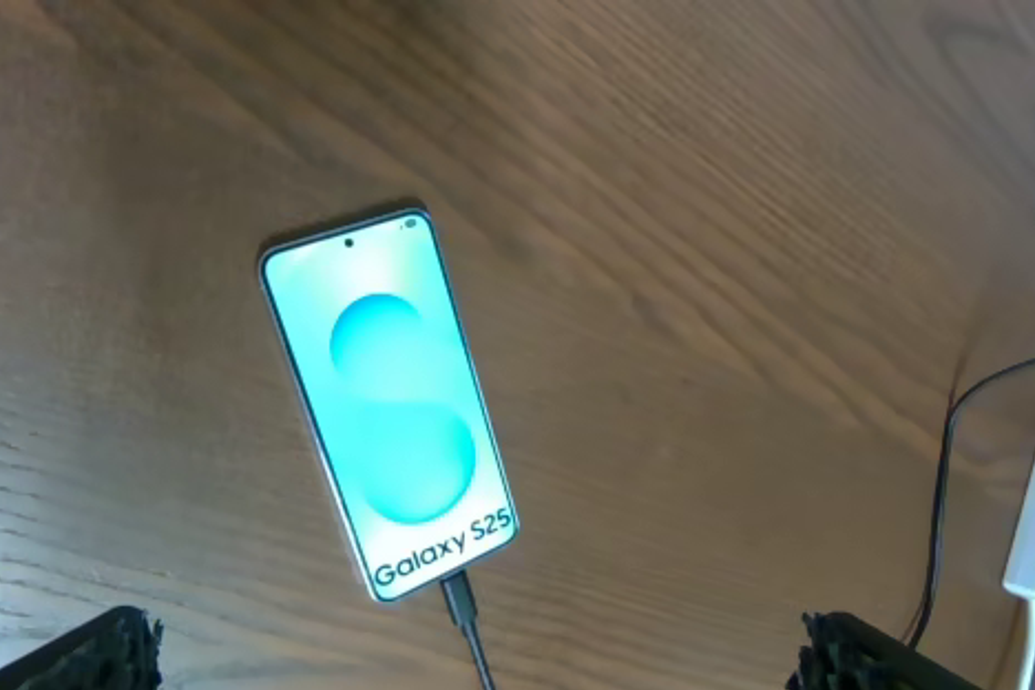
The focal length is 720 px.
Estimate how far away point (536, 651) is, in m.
0.33
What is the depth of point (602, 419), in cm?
33.9
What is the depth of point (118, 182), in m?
0.23
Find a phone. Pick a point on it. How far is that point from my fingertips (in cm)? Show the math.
Where the fingertips would meet: at (470, 653), depth ≈ 9.5 cm
Phone: at (354, 277), depth ≈ 26.7 cm
Forward = object depth - fingertip depth = 26.7 - 9.5 = 17.2 cm
Right of the fingertips ≈ -4.4 cm
Down from the fingertips ≈ -7.9 cm
Distance = √(forward² + right² + down²) = √(17.2² + (-4.4)² + (-7.9)²) = 19.4 cm
